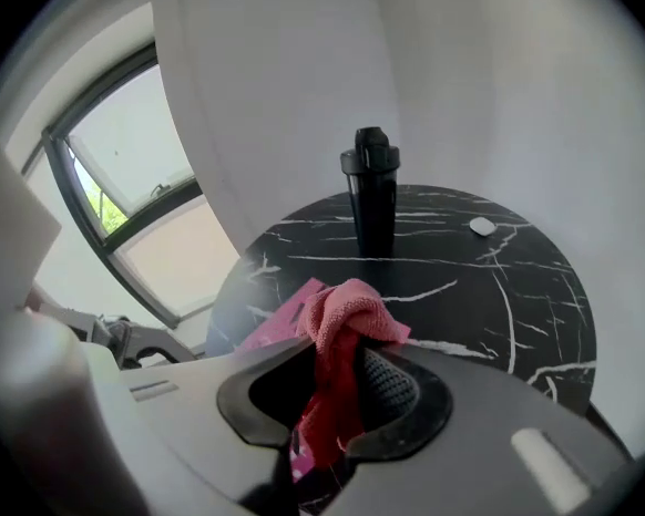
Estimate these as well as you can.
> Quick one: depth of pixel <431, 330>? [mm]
Roughly 185 mm.
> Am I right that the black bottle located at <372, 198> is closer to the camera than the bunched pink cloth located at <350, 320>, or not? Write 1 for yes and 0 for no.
0
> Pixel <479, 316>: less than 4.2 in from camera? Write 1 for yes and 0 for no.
0
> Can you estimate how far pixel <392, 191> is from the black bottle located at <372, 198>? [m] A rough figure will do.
Roughly 0.03 m.
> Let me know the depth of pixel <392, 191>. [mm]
Roughly 232 mm.
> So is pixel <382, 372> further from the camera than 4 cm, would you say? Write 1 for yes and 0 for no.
1
